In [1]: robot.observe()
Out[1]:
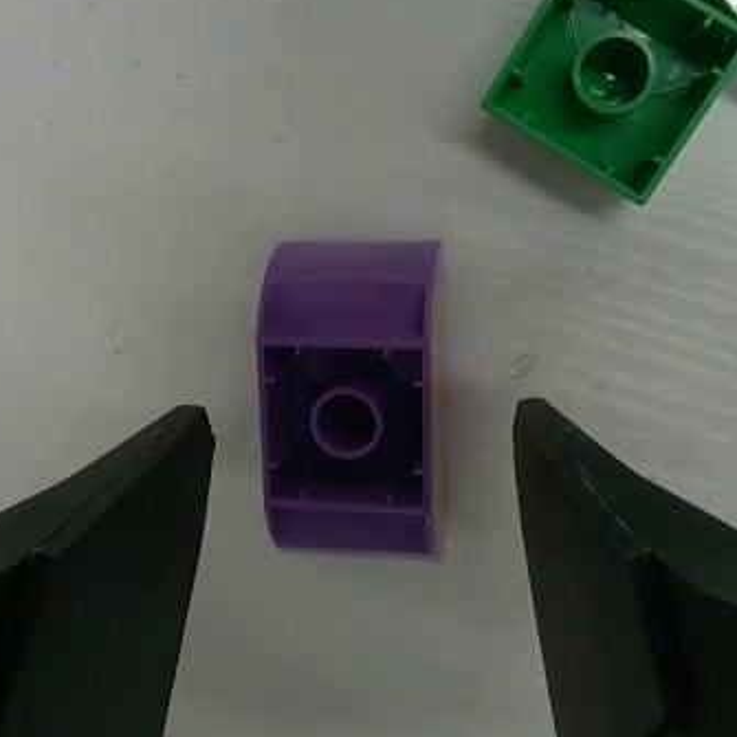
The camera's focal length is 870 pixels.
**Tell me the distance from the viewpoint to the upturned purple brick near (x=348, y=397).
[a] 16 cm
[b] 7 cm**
a

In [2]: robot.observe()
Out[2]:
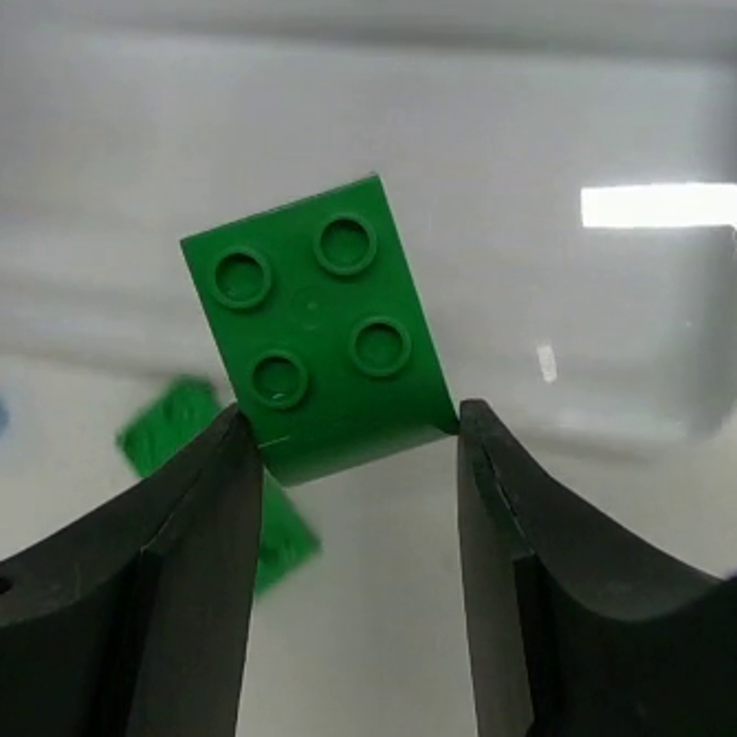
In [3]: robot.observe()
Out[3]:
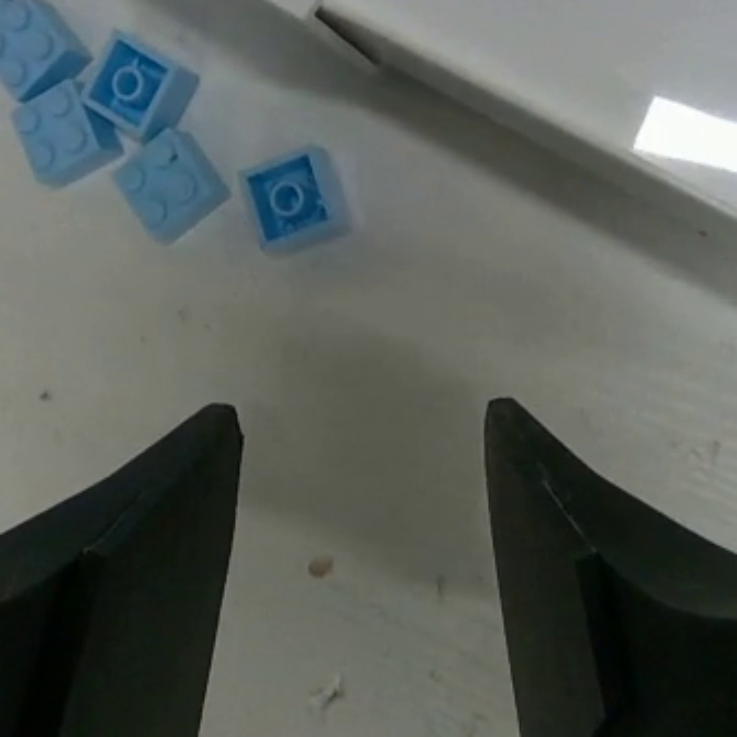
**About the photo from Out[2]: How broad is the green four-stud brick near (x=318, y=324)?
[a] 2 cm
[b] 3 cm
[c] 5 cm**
b

